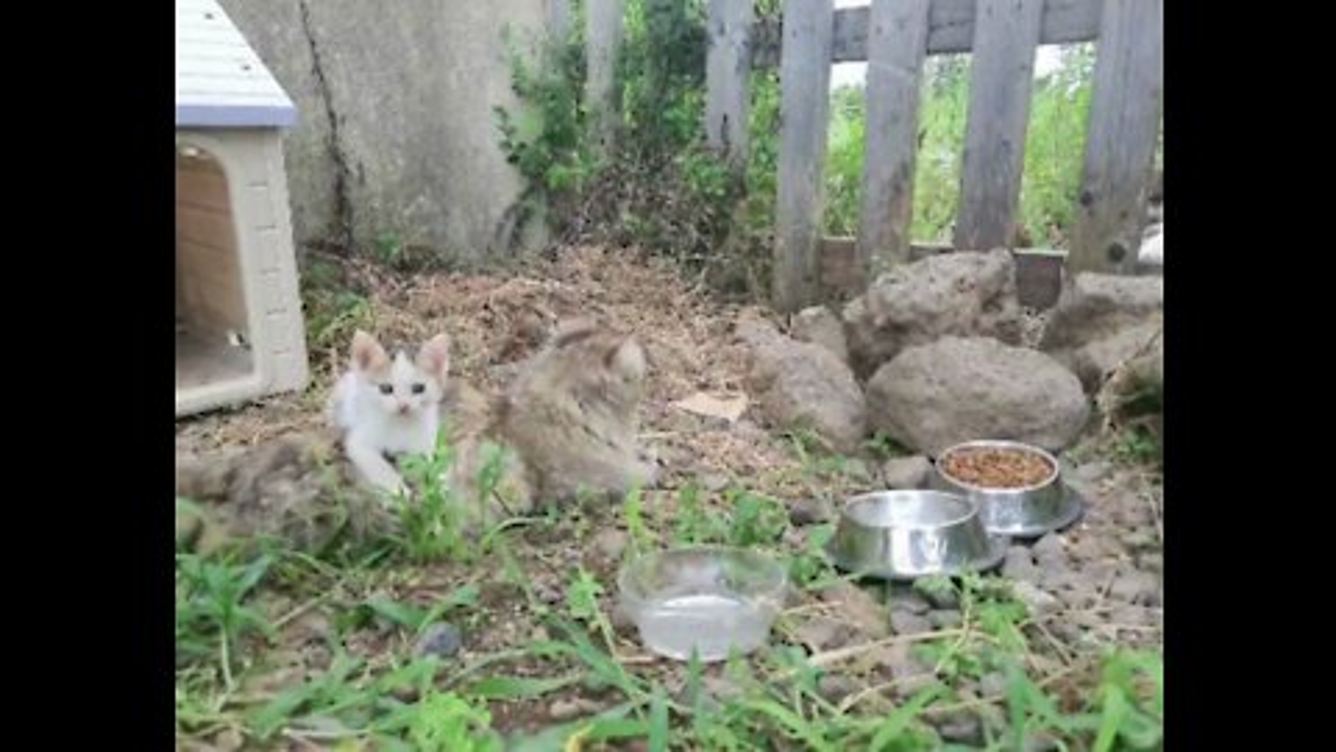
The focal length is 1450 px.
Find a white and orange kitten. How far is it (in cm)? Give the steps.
Pixel: (391, 405)
Edge pixels: (366, 480), (438, 335)
Apparent size = √((438 − 366)² + (480 − 335)²) = 162 px
Real size ≈ 18.6 cm
Distance from the camera = focal length × real size / apparent size = 1450 × 18.6 / 162 = 166.5 cm
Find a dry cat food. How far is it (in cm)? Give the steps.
Pixel: (997, 466)
Edge pixels: (942, 463), (1050, 469)
Apparent size = √((1050 − 942)² + (469 − 463)²) = 108 px
Real size ≈ 13.3 cm
Distance from the camera = focal length × real size / apparent size = 1450 × 13.3 / 108 = 178.6 cm
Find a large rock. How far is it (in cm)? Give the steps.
Pixel: (975, 396)
Edge pixels: (869, 391), (1086, 402)
Apparent size = √((1086 − 869)² + (402 − 391)²) = 217 px
Real size ≈ 28.9 cm
Distance from the camera = focal length × real size / apparent size = 1450 × 28.9 / 217 = 193.1 cm
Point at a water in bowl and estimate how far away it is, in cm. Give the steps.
Pixel: (702, 625)
Edge pixels: (641, 625), (769, 625)
Apparent size = 769 − 641 = 128 px
Real size ≈ 12.4 cm
Distance from the camera = focal length × real size / apparent size = 1450 × 12.4 / 128 = 140.5 cm
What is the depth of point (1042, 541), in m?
1.653
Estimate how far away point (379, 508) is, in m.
1.585
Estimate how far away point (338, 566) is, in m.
1.543
